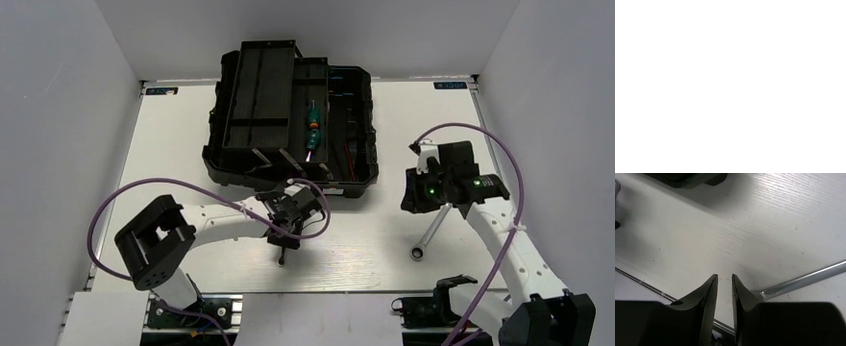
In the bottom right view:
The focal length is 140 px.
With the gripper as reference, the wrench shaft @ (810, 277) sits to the right.
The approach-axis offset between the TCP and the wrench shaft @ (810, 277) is 46 millimetres.
